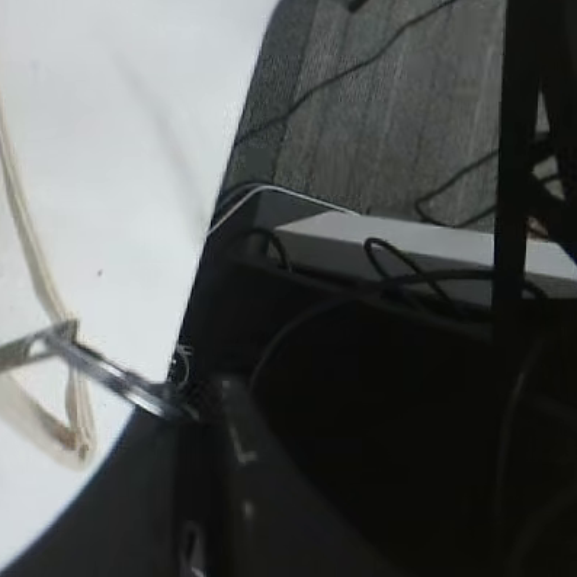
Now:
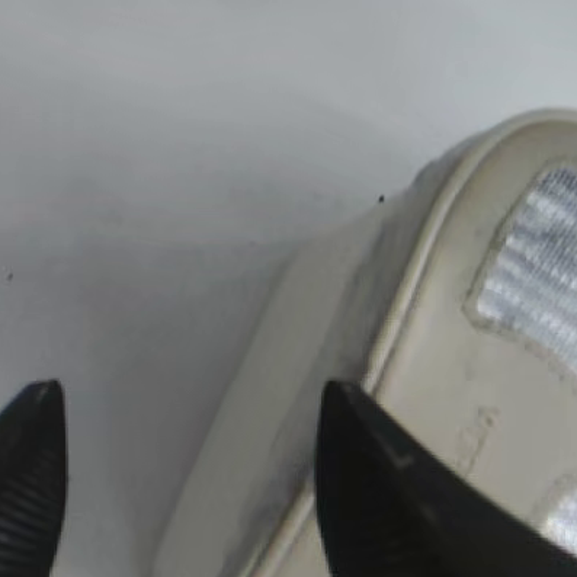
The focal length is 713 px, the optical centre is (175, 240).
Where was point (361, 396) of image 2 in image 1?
on the gripper
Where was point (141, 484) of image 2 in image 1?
out of view
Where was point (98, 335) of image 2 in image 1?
out of view
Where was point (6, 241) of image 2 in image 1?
out of view
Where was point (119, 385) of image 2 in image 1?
out of view
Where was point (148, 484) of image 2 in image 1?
out of view
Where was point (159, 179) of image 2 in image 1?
out of view
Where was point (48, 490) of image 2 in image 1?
on the gripper
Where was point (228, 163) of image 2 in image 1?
out of view
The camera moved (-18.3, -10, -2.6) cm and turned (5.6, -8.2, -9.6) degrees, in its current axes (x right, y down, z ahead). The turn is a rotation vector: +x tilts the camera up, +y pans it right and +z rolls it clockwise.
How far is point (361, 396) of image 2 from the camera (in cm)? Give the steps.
Match in image 1: it moves with the camera, so can't triangulate
Depth by eye: about 10.9 cm
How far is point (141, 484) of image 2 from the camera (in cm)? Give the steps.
Match in image 1: out of view, so can't triangulate
Depth by eye: about 28.8 cm
